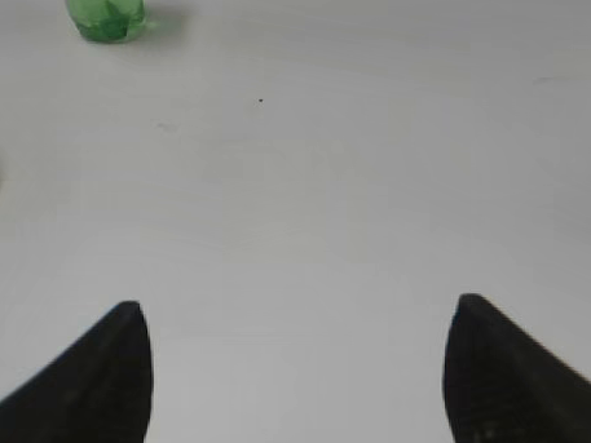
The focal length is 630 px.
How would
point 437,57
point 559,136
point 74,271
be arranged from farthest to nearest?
point 437,57, point 559,136, point 74,271

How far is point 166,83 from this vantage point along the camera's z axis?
495 mm

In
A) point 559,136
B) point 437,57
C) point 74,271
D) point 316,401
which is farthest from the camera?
point 437,57

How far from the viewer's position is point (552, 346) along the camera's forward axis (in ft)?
1.16

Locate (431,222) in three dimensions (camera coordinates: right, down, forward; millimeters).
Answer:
(88, 1, 408)

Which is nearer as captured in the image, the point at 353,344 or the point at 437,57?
the point at 353,344

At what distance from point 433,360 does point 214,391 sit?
0.399ft

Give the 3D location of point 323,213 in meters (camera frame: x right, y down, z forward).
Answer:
(0.019, -0.005, 0.414)

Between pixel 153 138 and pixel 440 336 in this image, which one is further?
pixel 153 138

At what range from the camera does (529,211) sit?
1.350ft

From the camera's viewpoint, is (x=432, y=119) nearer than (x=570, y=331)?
No

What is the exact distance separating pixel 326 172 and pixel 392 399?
0.541ft

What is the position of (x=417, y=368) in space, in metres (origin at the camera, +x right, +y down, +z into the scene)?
(0.067, 0.081, 0.348)

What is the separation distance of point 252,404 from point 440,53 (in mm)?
320

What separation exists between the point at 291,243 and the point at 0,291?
176 mm

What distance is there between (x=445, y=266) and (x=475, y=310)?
0.924ft

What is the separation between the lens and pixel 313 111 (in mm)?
473

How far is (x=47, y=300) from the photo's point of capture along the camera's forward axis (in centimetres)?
38.0

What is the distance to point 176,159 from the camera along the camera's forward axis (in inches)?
17.57

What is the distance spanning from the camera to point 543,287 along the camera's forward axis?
1.238 feet

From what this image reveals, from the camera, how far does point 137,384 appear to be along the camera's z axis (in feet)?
0.36

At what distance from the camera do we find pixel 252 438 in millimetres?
329

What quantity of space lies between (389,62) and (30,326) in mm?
323
